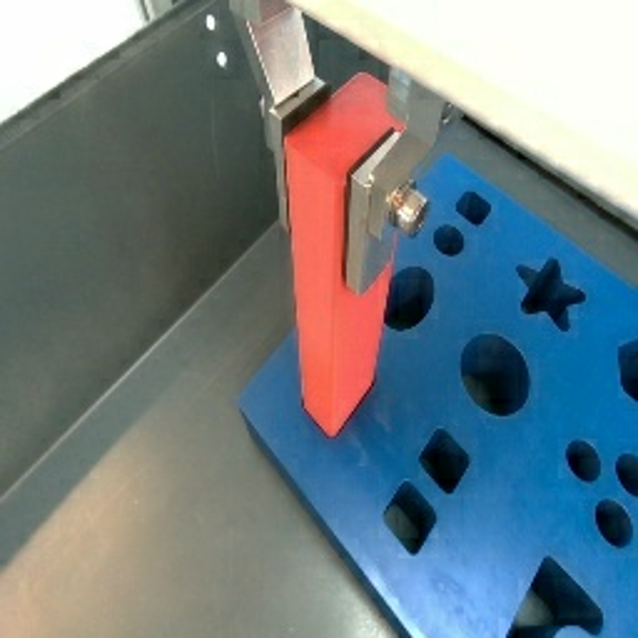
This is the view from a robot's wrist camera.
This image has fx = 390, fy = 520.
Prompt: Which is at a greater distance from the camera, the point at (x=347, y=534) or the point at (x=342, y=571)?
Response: The point at (x=342, y=571).

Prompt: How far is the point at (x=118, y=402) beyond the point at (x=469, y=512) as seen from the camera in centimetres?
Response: ~8.8 cm.

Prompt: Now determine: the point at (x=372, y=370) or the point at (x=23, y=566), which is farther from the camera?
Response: The point at (x=23, y=566).

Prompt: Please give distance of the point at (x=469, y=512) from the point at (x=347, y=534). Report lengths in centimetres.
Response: ~6.9 cm.

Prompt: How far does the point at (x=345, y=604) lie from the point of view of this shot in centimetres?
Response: ~24.4 cm.

